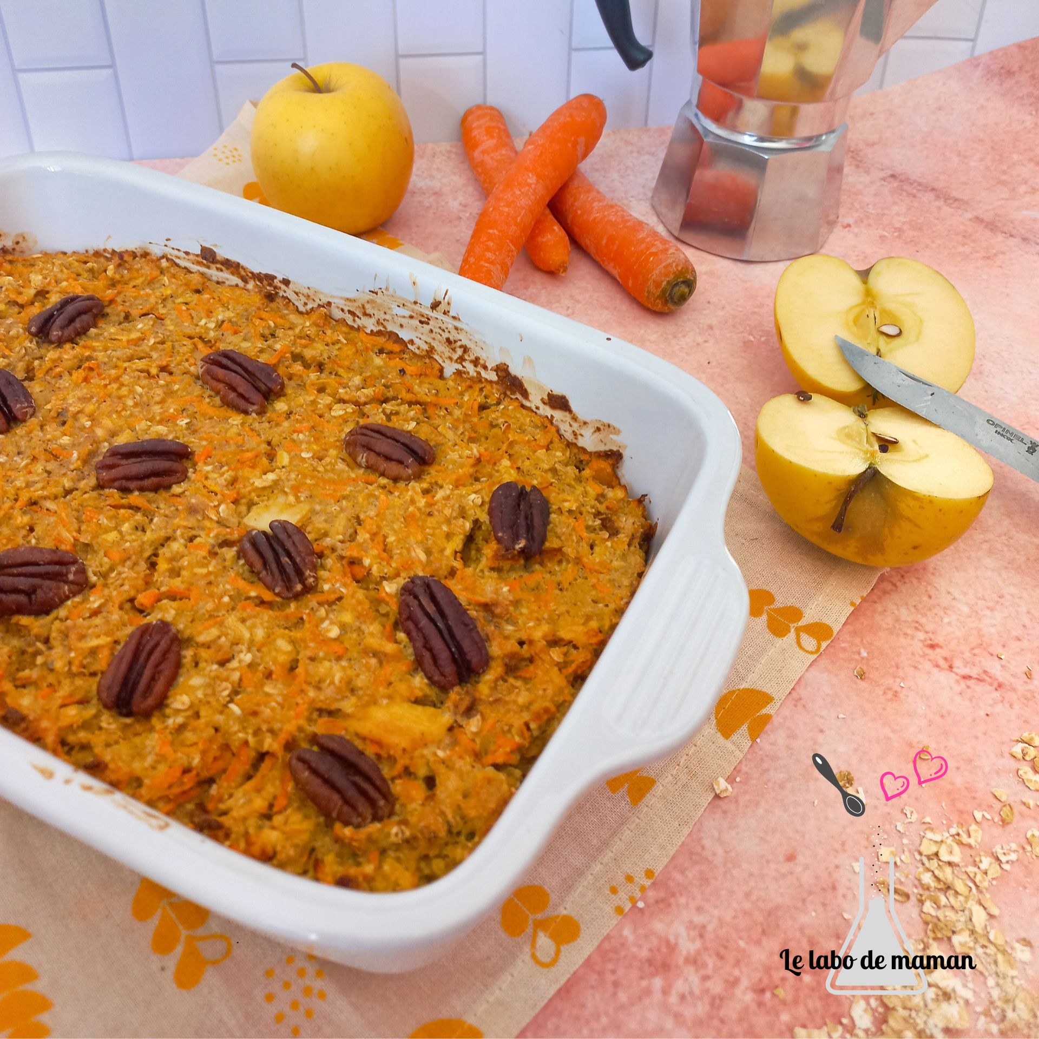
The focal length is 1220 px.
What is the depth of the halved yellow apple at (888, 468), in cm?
39.1
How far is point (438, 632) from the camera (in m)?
0.33
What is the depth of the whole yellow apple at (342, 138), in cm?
50.4
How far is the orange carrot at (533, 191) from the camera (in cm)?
52.8
